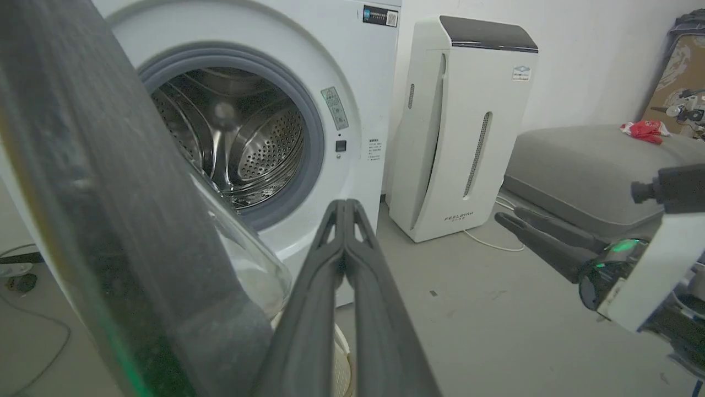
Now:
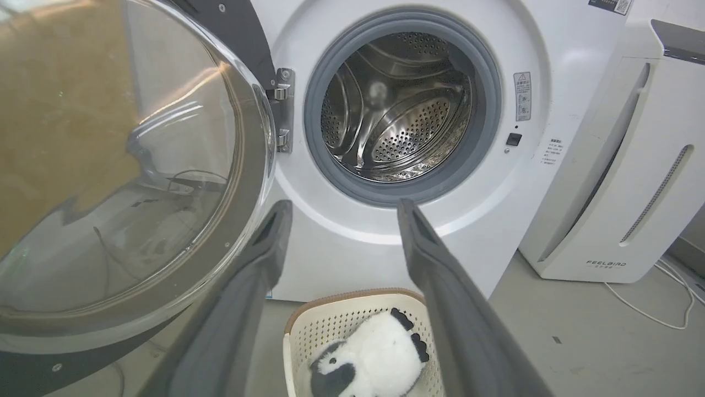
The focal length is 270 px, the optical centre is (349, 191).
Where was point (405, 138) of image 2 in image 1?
[269, 150]
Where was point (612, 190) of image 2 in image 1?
[444, 160]
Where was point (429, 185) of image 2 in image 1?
[281, 202]
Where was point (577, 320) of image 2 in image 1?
[447, 269]
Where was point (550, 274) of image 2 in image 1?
[421, 238]
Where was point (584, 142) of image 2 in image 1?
[416, 124]
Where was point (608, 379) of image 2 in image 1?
[474, 310]
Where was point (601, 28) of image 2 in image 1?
[379, 42]
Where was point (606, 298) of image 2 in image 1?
[466, 243]
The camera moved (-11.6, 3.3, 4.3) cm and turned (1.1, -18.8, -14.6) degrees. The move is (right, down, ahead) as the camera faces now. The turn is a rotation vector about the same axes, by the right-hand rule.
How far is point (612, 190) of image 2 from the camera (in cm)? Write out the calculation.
In image 1: (444, 160)
Lens distortion: too large to triangulate
Depth ≈ 68.5 cm
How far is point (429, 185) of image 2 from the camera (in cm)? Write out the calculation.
In image 1: (281, 202)
Lens distortion: small
Corrected for the turn = (281, 202) rotated by (-1.1, 18.8, 14.6) degrees = (369, 201)
Parallax in x = 369 − 429 = -60 px
Pixels from centre = 369 − 349 = 20 px
Depth = (focal length × move right − pixels from centre × move ahead) / parallax = (270 × (-11.6) − 20 × 4.3) / (-60) = (-3132 − 86) / (-60) = -3218 / (-60) = 53.6 cm
